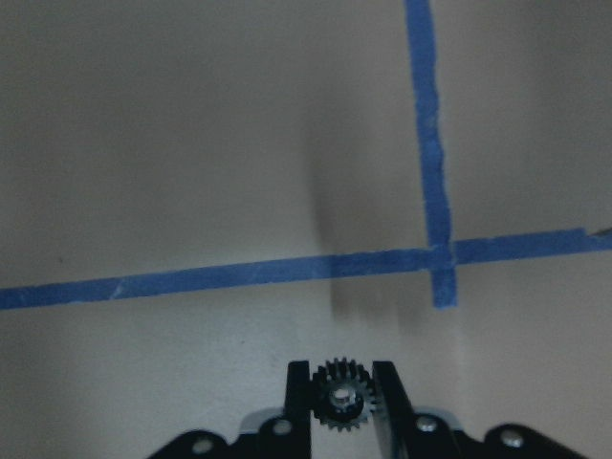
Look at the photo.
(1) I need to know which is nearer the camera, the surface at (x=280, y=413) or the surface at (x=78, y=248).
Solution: The surface at (x=280, y=413) is the nearer one.
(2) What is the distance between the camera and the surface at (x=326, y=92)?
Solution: The depth is 173 mm.
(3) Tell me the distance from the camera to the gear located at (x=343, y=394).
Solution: That's 169 mm.
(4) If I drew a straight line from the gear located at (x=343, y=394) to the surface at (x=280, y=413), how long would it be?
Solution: Just about 52 mm.
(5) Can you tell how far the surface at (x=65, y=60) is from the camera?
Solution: 182 mm or so.
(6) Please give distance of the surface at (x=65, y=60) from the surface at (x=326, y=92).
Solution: Around 108 mm, point to point.
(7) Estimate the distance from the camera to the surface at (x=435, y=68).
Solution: The surface at (x=435, y=68) sits about 167 mm away.
